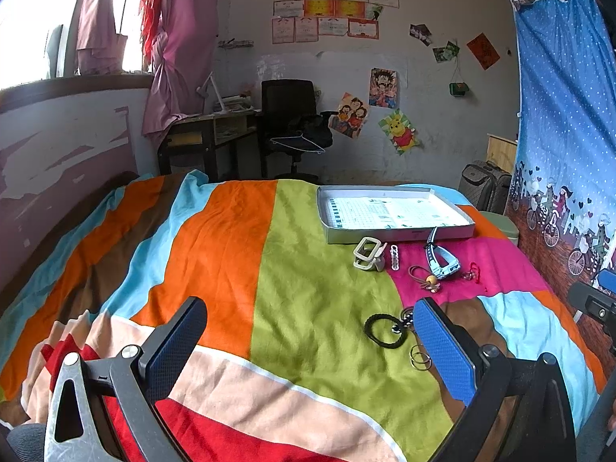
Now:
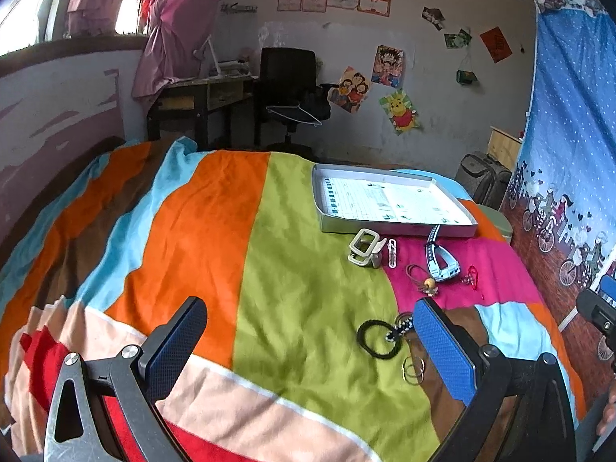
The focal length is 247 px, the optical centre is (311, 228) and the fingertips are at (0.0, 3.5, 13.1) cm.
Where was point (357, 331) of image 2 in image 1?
[364, 325]
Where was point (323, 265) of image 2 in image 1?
[330, 272]
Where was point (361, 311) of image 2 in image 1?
[367, 309]
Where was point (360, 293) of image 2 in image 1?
[365, 293]
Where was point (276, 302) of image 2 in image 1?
[289, 302]
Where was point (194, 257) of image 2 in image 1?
[212, 271]
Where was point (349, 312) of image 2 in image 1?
[356, 310]
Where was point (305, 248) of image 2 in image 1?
[313, 258]
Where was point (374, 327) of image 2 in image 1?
[380, 321]
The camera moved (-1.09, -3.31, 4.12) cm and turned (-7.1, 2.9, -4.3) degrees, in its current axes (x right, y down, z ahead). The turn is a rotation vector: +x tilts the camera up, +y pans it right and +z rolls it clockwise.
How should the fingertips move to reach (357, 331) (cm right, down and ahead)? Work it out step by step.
In image 1: (364, 325)
Lens distortion: small
Without the rotation = (364, 325) rotated by (7.1, -2.9, 4.3) degrees = (343, 294)
Shift in y = 294 - 331 = -37 px
Pixels from centre = 294 - 228 = 66 px
Depth = (focal length * move down - pixels from centre * move ahead) / shift = (247 * (-3.31) - 66 * 4.12) / (-37) = (-817.57 - 271.92) / (-37) = -1089.49 / (-37) = 29.4 cm
Right of the camera: about 5.9 cm
Down from the camera: about 13.3 cm
Offset = (right, down, depth) - fingertips = (5.9, 13.3, 29.4) - (0.0, 3.5, 13.1) = (5.9, 9.8, 16.3) cm
Between the fingers? no
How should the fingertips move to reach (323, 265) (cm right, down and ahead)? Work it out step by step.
In image 1: (330, 272)
Lens distortion: small
Without the rotation = (330, 272) rotated by (7.1, -2.9, 4.3) degrees = (315, 242)
Shift in y = 242 - 265 = -23 px
Pixels from centre = 242 - 228 = 14 px
Depth = (focal length * move down - pixels from centre * move ahead) / shift = (247 * (-3.31) - 14 * 4.12) / (-23) = (-817.57 - 57.68) / (-23) = -875.25 / (-23) = 38.1 cm
Right of the camera = (x - centre x) * depth / focal length = (323 - 311) * 38.1 / 247 = 1.9 cm
Down from the camera = (y - centre y) * depth / focal length = (265 - 228) * 38.1 / 247 = 5.7 cm
Offset = (right, down, depth) - fingertips = (1.9, 5.7, 38.1) - (0.0, 3.5, 13.1) = (1.9, 2.2, 25.0) cm
Between the fingers? no
